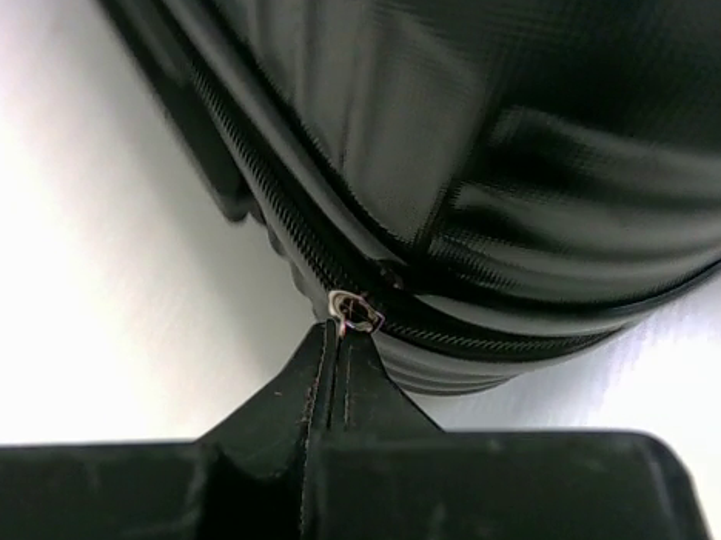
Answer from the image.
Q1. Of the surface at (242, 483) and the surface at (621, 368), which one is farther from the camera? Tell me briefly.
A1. It would be the surface at (621, 368).

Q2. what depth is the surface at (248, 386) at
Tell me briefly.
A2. The depth is 9.8 in.

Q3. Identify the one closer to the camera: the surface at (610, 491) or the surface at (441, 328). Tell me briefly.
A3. The surface at (610, 491) sits closer.

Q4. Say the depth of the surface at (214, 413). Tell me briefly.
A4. It's roughly 9.6 in from the lens.

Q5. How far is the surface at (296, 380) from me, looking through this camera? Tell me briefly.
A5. The camera is 4.2 in from the surface at (296, 380).

